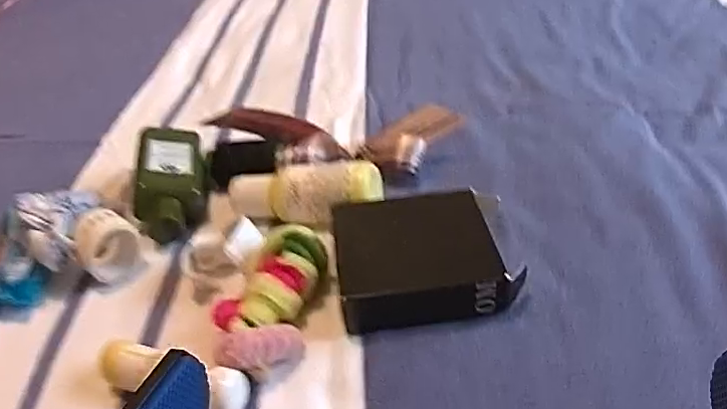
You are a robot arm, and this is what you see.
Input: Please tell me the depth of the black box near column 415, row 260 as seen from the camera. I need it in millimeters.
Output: about 264 millimeters
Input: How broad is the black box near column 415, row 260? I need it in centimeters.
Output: about 7.0 centimeters
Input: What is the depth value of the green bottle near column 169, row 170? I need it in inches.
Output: about 12.7 inches
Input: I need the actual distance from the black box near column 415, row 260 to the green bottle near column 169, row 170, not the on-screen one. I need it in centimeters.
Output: about 16.1 centimeters
